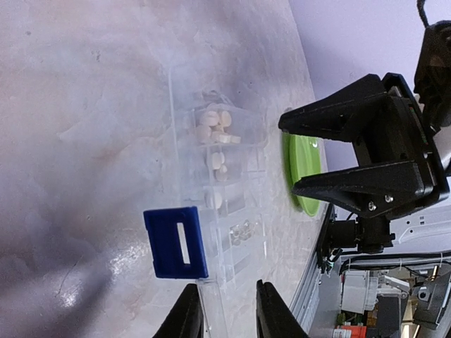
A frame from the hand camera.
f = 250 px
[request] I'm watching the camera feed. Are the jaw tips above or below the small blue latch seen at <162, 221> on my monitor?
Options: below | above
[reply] below
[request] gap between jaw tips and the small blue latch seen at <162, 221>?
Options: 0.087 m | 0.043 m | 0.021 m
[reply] 0.043 m
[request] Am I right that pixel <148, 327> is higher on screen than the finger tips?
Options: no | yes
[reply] no
